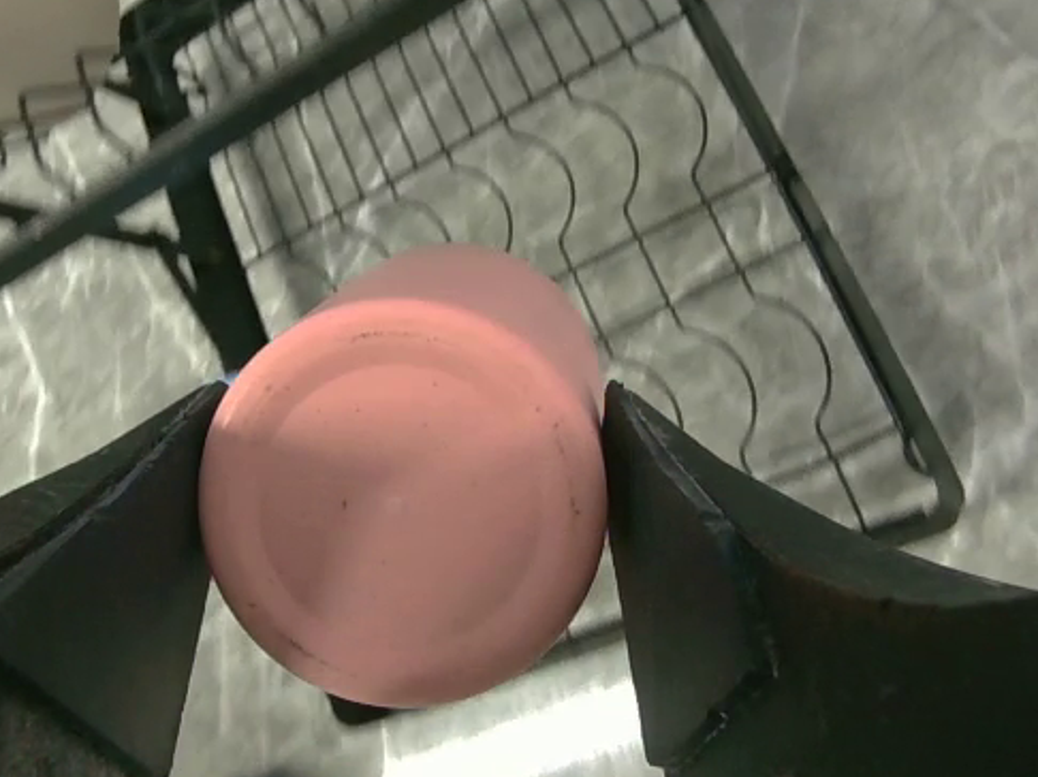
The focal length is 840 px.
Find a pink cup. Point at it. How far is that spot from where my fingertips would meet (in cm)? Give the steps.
Where the fingertips would meet: pixel (413, 409), depth ≈ 14.9 cm
Pink cup: pixel (406, 496), depth ≈ 11.9 cm
Ahead = object depth − fingertip depth = 11.9 − 14.9 = -3.0 cm
Right of the fingertips ≈ 0.0 cm
Down from the fingertips ≈ 0.9 cm
Distance = √(ahead² + right² + down²) = √((-3.0)² + 0.0² + 0.9²) = 3.1 cm
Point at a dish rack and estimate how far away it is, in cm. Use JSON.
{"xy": [500, 65], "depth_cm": 46.4}
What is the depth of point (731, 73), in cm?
35.4
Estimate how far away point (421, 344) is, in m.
0.12
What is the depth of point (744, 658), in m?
0.07
